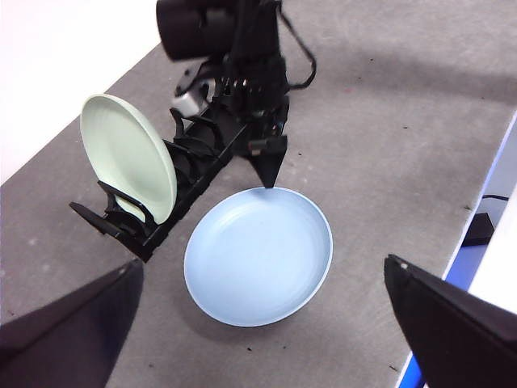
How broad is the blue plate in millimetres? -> 199 mm
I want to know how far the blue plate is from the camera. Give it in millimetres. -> 501 mm
